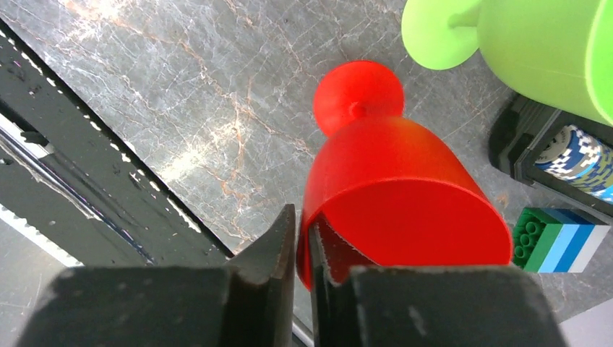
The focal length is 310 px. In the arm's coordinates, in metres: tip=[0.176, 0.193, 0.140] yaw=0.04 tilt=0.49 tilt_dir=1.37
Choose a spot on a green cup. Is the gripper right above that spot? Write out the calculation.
Green cup: pixel (543, 39)
Spot straight below the gripper: (284, 132)
Error right in the image ≈ 0.089 m
Error up in the image ≈ 0.074 m
Image right, in the arm's axes = (cos(yaw), sin(yaw)) = (cos(0.04), sin(0.04)) = (0.999, 0.040)
Image up, in the arm's axes = (-sin(yaw), cos(yaw)) = (-0.040, 0.999)
Move = error right × image right + error up × image up = 0.089 × (0.999, 0.040) + 0.074 × (-0.040, 0.999) = (0.086, 0.077) m
Target = tip + move = (0.176, 0.193) + (0.086, 0.077) = (0.262, 0.270) m
Length of the move = √(0.086² + 0.077²) = 0.115 m
Lined up (within 0.02 m)? 0.115 ≥ 0.02, so no
